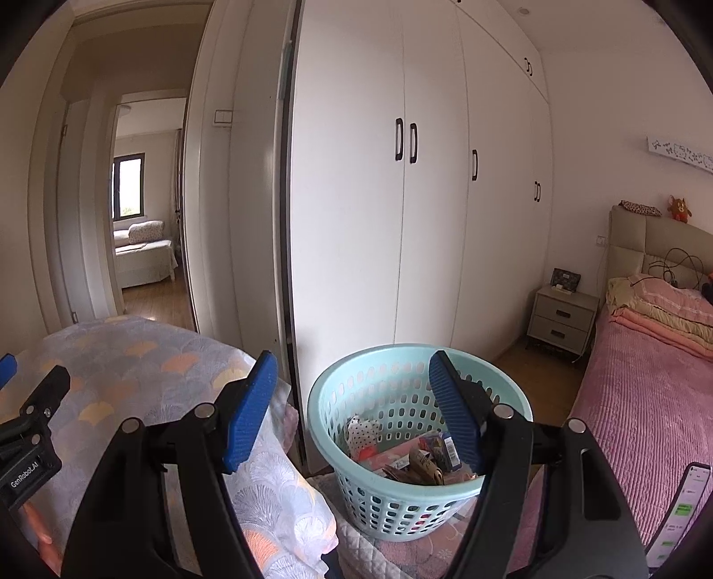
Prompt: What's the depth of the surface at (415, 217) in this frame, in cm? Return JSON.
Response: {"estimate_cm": 77.8}

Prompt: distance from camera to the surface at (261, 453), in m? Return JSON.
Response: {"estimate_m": 0.198}

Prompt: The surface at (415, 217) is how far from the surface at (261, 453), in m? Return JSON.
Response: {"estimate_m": 0.727}

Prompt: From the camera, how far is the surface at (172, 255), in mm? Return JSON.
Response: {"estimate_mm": 3103}

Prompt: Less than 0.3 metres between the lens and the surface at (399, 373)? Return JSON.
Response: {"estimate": false}

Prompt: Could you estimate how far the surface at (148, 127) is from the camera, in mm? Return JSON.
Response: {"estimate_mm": 2906}

